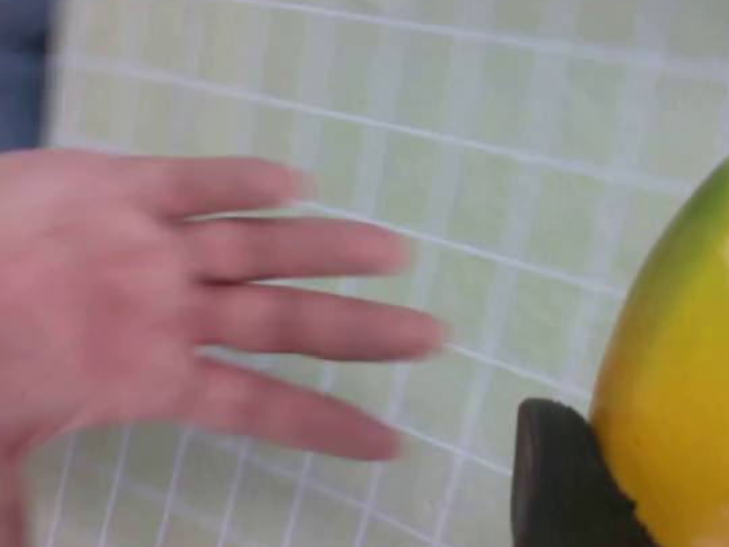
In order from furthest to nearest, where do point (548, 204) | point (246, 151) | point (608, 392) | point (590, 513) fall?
point (246, 151), point (548, 204), point (608, 392), point (590, 513)

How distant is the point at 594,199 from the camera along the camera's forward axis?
0.353 m

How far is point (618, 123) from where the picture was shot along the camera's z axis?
0.347 meters

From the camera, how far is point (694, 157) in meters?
0.334

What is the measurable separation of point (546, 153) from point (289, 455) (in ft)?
0.679

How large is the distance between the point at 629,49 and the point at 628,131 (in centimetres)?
3.3

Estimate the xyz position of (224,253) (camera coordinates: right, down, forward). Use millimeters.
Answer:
(-36, -5, 212)

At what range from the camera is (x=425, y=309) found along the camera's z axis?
0.392 meters

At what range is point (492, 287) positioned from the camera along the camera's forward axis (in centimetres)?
37.7

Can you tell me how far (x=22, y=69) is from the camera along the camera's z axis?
1.644ft

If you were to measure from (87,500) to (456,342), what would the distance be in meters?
0.267

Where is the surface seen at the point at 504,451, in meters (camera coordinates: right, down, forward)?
(0.065, 0.084, 0.380)

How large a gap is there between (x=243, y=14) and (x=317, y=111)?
0.210 feet

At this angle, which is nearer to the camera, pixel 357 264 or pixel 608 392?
pixel 608 392

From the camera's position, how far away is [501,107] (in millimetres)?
368

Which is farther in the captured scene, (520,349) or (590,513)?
(520,349)

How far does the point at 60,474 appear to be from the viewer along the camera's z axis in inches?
20.29

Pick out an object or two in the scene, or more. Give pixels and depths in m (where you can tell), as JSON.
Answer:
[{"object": "open palm", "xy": [120, 297]}, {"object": "banana", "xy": [728, 366], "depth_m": 0.095}]
